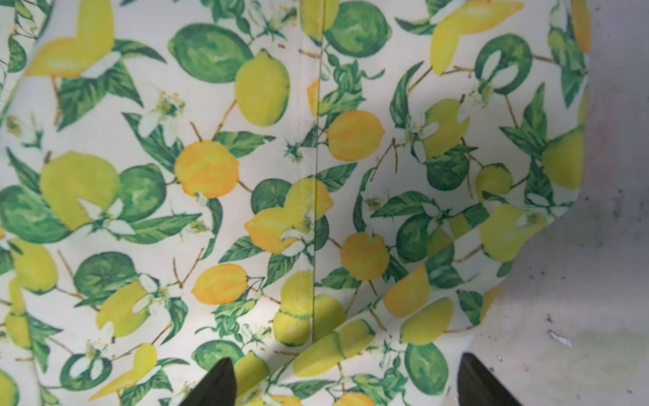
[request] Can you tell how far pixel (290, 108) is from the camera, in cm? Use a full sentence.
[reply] Pixel (290, 108) appears at a camera distance of 12.3cm.
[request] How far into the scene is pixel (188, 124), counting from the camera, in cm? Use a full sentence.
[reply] From where the picture was taken, pixel (188, 124) is about 11.8cm away.
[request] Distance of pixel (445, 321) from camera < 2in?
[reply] No.
